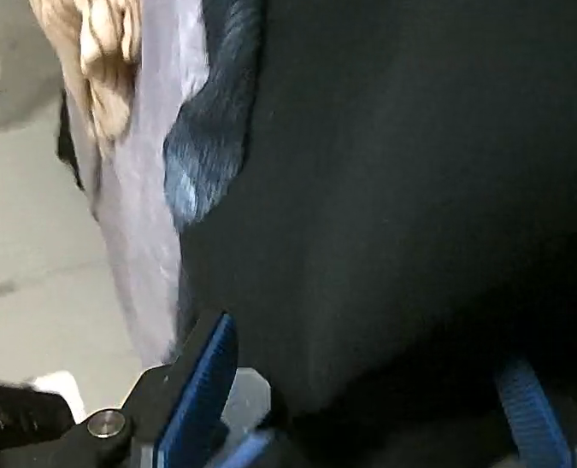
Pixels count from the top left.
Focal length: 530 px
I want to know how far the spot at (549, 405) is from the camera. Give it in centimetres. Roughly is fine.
about 8cm

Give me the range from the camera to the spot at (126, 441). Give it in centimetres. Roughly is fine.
about 8cm

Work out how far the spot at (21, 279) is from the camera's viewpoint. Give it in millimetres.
about 1774mm

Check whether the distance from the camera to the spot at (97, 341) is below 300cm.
yes

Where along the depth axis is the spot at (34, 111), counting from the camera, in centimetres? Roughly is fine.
about 202cm

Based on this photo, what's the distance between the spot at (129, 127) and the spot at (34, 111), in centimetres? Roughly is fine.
about 183cm

